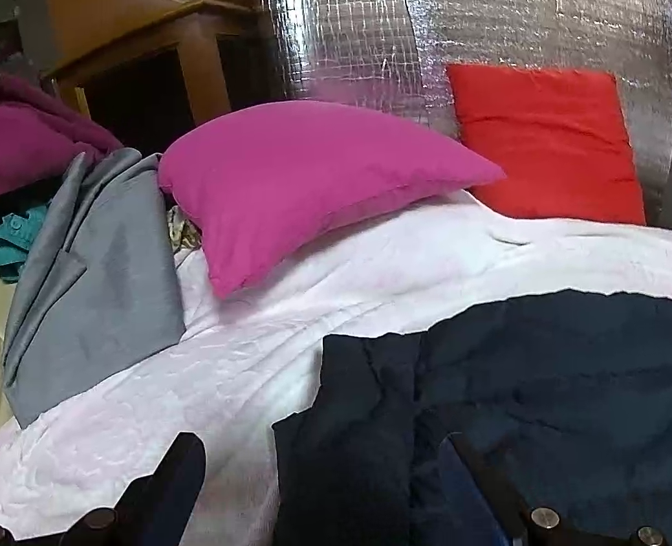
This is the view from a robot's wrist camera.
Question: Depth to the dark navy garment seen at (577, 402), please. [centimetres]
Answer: 21.3 centimetres

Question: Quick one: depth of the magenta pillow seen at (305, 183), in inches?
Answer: 16.1 inches

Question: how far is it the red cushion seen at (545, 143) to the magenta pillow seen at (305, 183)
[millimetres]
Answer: 537 millimetres

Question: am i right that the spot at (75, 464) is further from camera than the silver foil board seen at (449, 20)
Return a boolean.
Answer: false

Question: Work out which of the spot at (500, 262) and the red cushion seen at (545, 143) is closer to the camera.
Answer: the spot at (500, 262)

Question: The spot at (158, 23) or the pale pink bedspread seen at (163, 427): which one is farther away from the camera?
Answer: the spot at (158, 23)

